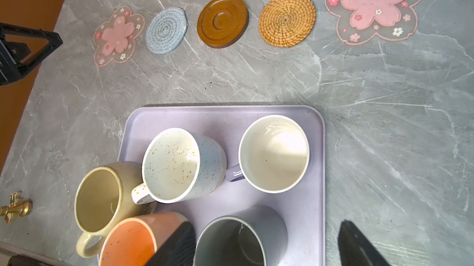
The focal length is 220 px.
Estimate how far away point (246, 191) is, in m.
0.34
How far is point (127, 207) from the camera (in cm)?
30.5
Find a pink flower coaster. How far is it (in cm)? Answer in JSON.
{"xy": [372, 2], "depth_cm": 36.8}
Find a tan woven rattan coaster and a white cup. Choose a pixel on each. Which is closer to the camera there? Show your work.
Tan woven rattan coaster: at (289, 13), depth ≈ 40.5 cm
White cup: at (274, 150), depth ≈ 34.7 cm
Comparison: 34.7 < 40.5
Closer: white cup
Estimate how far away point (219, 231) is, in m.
0.26
